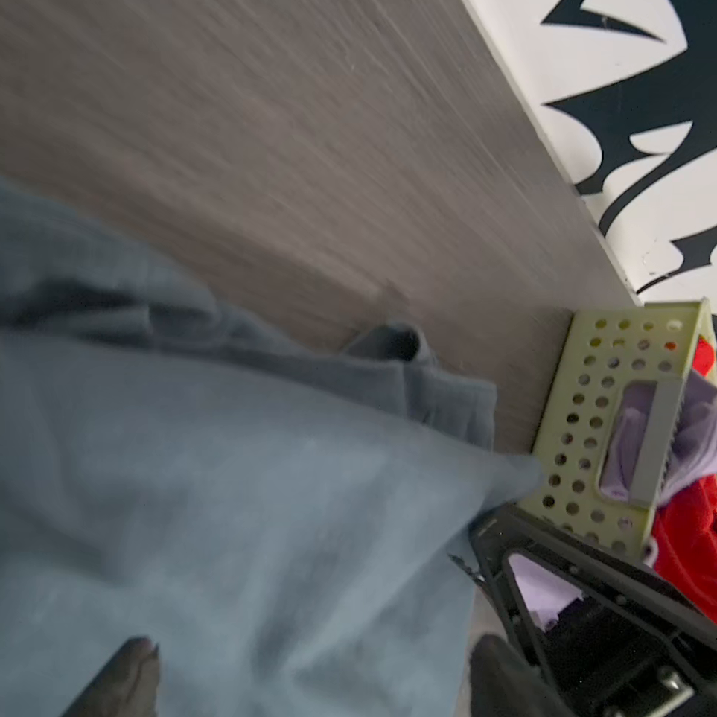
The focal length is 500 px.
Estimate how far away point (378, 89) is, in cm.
21.1
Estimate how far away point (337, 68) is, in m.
0.193
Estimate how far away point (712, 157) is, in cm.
36.7
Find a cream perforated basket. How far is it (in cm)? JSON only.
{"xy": [621, 345], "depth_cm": 36.8}
